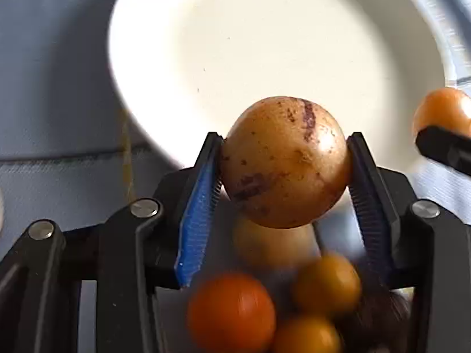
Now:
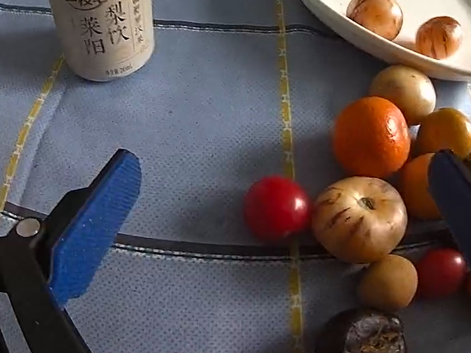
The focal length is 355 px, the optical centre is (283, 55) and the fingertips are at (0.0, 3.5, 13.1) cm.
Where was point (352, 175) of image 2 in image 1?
out of view
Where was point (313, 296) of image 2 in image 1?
out of view
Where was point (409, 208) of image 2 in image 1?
out of view
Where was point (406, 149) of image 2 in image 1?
[272, 321]
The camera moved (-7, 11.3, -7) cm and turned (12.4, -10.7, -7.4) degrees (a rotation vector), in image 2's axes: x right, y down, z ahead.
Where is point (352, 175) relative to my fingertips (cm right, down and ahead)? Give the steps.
In image 1: out of view, so can't triangulate
Estimated depth ≈ 17.5 cm
Right of the camera ≈ 3.6 cm
Down from the camera ≈ 6.2 cm
Offset = (right, down, depth) − fingertips = (3.6, 6.2, 17.5) − (0.0, 3.5, 13.1) = (3.6, 2.7, 4.4) cm
Between the fingers? no
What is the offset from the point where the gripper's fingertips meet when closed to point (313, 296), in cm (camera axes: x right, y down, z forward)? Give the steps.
In image 1: out of view, so can't triangulate
Estimated depth ≈ 13.8 cm
Right of the camera ≈ 1.4 cm
Down from the camera ≈ 11.3 cm
Offset = (right, down, depth) − fingertips = (1.4, 11.3, 13.8) − (0.0, 3.5, 13.1) = (1.4, 7.8, 0.7) cm
Between the fingers? no
